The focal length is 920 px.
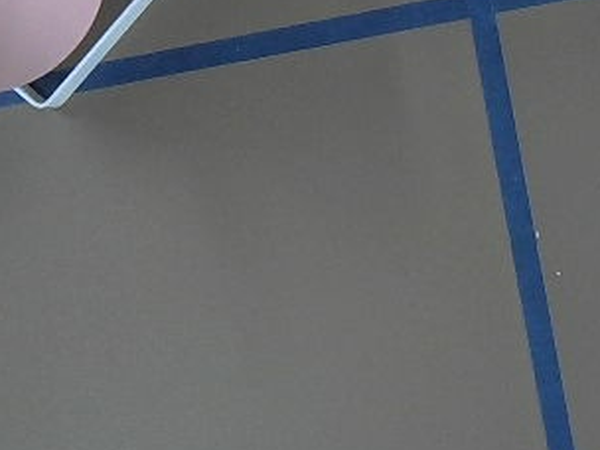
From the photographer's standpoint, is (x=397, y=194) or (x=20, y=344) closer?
(x=397, y=194)

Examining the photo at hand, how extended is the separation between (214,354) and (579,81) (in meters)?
0.175

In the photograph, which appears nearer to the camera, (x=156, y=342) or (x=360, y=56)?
(x=360, y=56)

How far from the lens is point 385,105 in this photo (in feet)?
1.140

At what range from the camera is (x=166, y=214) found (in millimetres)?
363

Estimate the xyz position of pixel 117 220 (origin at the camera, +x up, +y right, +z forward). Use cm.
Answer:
(0.2, -7.1, 36.6)

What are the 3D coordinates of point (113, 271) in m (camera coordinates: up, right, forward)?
(-0.018, -0.073, 0.368)

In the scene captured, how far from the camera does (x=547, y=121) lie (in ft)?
1.118

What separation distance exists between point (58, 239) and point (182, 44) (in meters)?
0.091

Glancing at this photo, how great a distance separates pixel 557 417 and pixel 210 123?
0.174 m

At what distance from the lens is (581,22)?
33.5 cm

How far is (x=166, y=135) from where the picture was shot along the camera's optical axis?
359 mm

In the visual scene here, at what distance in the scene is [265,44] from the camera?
35.0 cm

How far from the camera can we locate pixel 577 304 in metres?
0.348

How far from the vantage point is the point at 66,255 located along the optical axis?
0.370 metres

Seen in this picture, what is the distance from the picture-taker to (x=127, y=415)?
0.374 metres

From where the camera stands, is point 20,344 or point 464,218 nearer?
point 464,218

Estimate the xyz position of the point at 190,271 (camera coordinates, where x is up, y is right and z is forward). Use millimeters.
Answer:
(-18, -42, 364)

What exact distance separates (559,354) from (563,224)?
0.050 metres

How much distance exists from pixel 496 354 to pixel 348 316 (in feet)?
0.191

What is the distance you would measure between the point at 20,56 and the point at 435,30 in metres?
0.151
